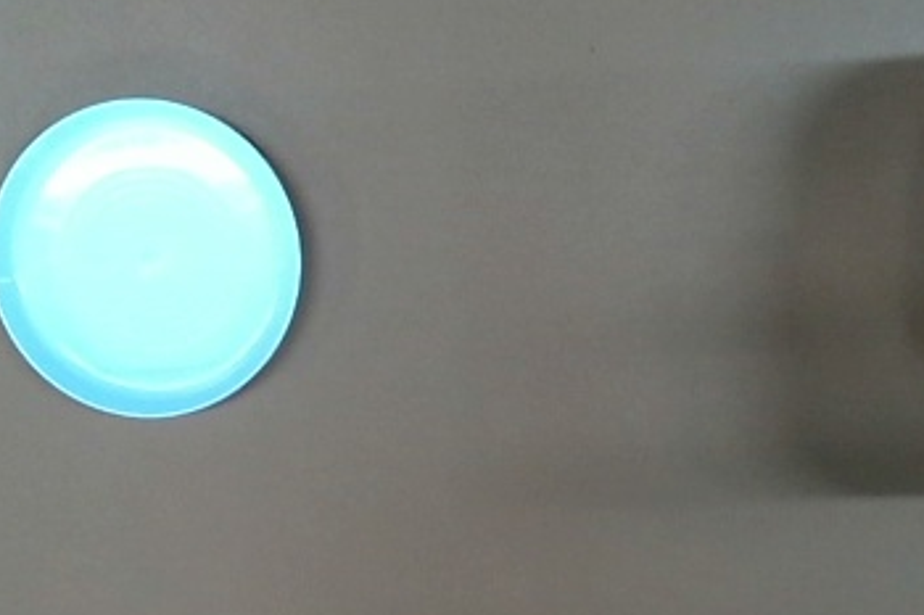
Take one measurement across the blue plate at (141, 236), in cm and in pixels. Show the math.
Physical size ≈ 18.4 cm
Edge pixels: (143, 98), (143, 415)
Size in the image = 415 - 98 = 317 px
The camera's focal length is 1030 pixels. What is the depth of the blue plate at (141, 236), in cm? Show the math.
Distance from the camera = focal length · physical size / size in the image = 1030 · 18.4 / 317 = 59.8 cm
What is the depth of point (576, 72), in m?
0.58
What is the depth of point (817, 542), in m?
0.62
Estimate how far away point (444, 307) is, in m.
0.61
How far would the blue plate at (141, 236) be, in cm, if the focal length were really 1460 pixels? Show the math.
Distance from the camera = focal length · physical size / size in the image = 1460 · 18.4 / 317 = 84.7 cm
